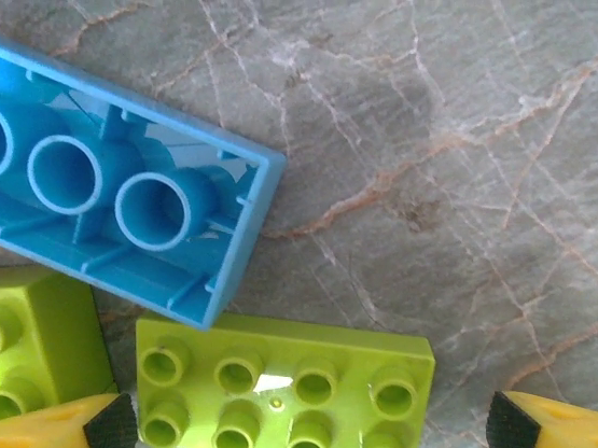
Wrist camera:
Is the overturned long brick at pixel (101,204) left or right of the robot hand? Relative to the end effector, the overturned long brick at pixel (101,204) falls on the left.
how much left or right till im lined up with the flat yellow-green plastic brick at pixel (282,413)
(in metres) I need to move sideways to line up with the flat yellow-green plastic brick at pixel (282,413), and the move is 0.006 meters left.
